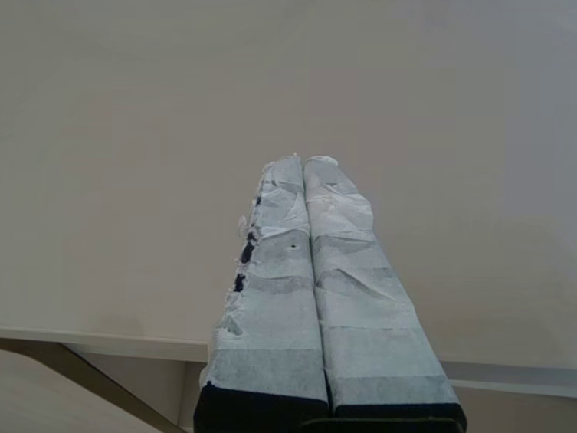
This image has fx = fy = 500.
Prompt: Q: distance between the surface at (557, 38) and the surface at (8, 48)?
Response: Around 13.9 in

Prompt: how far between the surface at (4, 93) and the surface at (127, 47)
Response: Around 3.2 in

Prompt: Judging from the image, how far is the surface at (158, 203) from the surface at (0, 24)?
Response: Around 7.4 in

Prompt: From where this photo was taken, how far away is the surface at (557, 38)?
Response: Around 12.6 in

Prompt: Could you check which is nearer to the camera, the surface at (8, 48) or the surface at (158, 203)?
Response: The surface at (158, 203)

